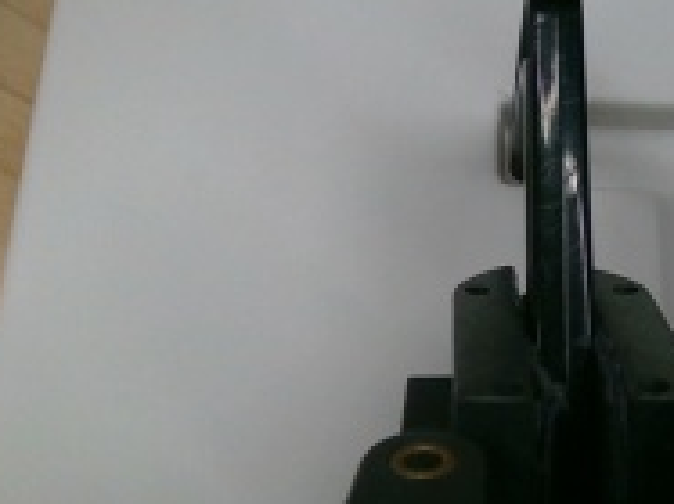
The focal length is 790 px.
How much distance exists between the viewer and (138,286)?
13.9 cm

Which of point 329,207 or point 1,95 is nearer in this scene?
point 329,207

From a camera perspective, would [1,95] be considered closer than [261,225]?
No

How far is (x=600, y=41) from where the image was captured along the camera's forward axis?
0.142 m

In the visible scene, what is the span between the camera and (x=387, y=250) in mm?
137

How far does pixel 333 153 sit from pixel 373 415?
4.8 cm

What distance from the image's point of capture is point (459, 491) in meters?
0.064

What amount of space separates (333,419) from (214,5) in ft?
0.263

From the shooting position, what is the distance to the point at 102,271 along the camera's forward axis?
0.141 m

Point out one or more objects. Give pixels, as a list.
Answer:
- thin black handle (553,117)

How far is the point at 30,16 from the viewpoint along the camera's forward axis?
0.604 feet

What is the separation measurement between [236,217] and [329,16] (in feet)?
0.139

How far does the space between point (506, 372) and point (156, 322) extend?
0.075 meters

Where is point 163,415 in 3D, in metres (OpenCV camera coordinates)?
(-0.027, 0.027, 0.133)

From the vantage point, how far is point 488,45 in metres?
0.145

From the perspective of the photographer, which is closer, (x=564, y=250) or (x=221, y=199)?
(x=564, y=250)

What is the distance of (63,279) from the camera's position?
5.55 inches

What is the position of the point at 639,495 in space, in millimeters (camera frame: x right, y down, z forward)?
(29, 23, 70)
